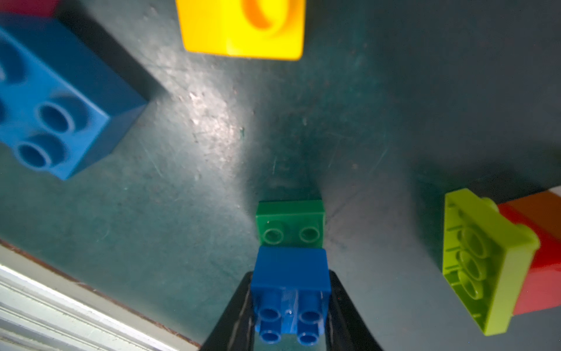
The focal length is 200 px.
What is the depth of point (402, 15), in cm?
6.3
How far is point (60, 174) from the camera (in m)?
0.065
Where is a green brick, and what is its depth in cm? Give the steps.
Location: (290, 223)
Edges: (256, 222), (323, 224)
Size in the image = √((323 - 256)² + (224 - 222)²) = 67 px
Physical size ≈ 3.1 cm
Depth = focal length · physical size / size in the image = 200 · 3.1 / 67 = 9.3 cm
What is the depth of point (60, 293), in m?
0.127
